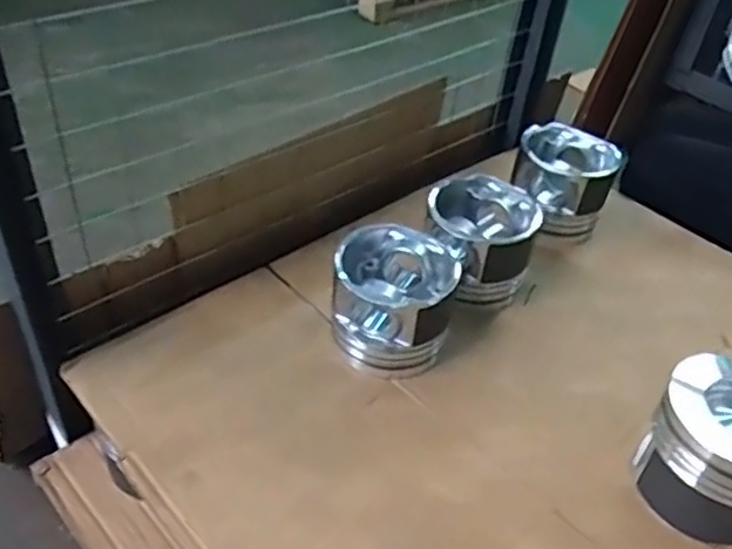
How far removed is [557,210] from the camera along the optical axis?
0.809 metres

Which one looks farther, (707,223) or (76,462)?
(707,223)

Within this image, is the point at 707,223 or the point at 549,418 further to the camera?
the point at 707,223

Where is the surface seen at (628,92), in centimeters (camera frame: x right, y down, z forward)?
(57.8, -40.2, 155.9)

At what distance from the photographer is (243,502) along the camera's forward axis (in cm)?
55.1

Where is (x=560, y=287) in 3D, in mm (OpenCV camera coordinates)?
(213, 15, 775)

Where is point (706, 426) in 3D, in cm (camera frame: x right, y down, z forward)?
(25.9, 11.6, 53.8)

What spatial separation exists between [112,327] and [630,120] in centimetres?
131.0

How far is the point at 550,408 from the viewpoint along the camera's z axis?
2.103 feet

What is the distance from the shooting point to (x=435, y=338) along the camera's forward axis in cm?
65.7

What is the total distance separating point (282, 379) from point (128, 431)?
5.49 inches

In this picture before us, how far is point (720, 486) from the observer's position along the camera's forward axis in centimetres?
54.0

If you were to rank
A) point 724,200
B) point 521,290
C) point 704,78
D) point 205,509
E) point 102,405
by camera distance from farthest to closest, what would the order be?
point 704,78, point 724,200, point 521,290, point 102,405, point 205,509

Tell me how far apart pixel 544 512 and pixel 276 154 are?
1.400 feet

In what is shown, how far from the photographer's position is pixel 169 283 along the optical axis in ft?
2.354

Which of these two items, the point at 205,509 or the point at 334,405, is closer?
the point at 205,509

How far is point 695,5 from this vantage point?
4.786 ft

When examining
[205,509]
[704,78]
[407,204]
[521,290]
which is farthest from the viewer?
[704,78]

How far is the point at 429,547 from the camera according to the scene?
0.530 meters

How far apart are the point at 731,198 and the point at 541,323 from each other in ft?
1.786

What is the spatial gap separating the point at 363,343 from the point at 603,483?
24.2 centimetres

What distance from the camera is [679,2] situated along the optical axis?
144.3 cm

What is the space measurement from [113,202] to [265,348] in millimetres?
192
